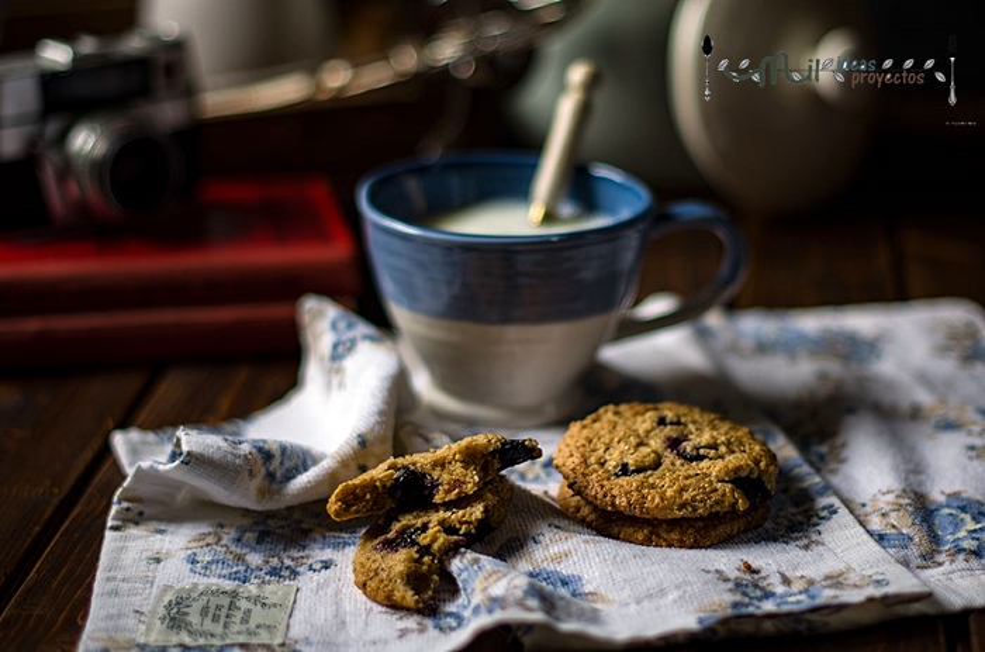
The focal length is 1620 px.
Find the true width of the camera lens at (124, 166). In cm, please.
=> roughly 5.2 centimetres
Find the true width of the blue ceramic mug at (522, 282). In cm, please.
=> roughly 13.0 centimetres
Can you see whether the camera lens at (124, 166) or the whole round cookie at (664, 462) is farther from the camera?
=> the camera lens
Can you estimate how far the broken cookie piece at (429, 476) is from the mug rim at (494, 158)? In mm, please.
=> roughly 176 millimetres
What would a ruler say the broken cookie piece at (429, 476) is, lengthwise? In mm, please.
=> roughly 66 millimetres
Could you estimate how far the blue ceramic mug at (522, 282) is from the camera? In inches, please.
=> roughly 21.7 inches
